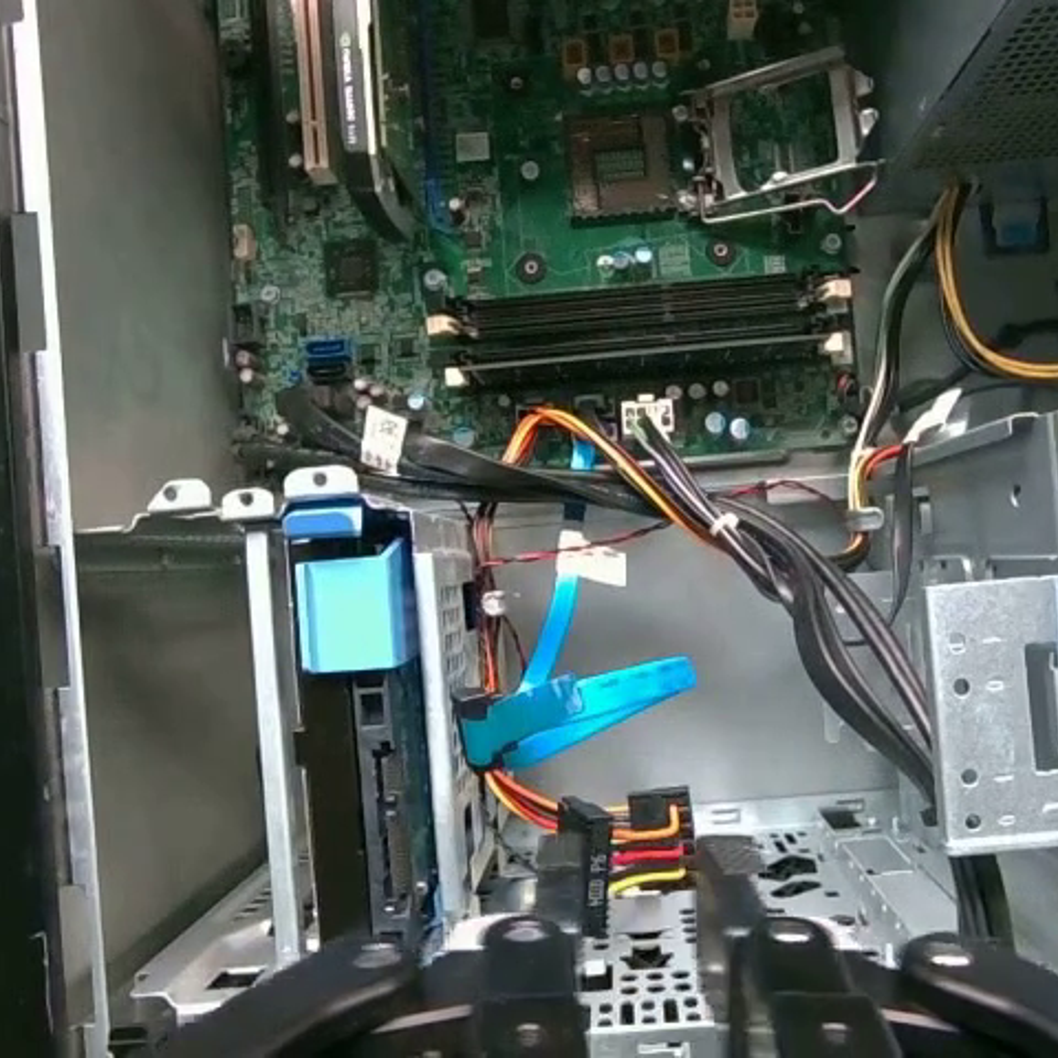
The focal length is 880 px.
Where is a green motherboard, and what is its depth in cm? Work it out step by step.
Location: (613, 199)
Endpoints: (234, 229), (847, 229)
Apparent size = 847 - 234 = 613 px
Actual size: about 24.4 cm
Depth = focal length * actual size / apparent size = 880 * 24.4 / 613 = 35.0 cm
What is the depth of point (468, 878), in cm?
23.0
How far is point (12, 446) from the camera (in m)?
0.194
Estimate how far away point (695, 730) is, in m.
0.361
